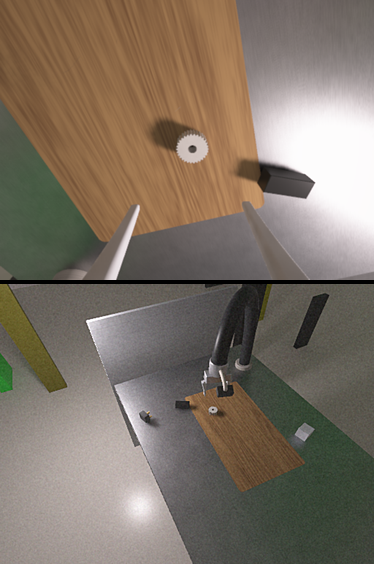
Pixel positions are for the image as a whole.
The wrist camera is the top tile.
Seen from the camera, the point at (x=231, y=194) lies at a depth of 25.5 centimeters.
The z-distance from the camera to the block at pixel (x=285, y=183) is 22.1 centimeters.
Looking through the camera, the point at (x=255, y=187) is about 25.0 centimeters away.
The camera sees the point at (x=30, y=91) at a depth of 19.5 centimeters.
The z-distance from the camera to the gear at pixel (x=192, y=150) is 21.2 centimeters.
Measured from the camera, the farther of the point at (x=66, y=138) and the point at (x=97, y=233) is the point at (x=97, y=233).
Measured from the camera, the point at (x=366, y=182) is 24.9 centimeters away.
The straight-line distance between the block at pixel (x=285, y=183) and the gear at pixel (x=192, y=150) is 13.3 centimeters.
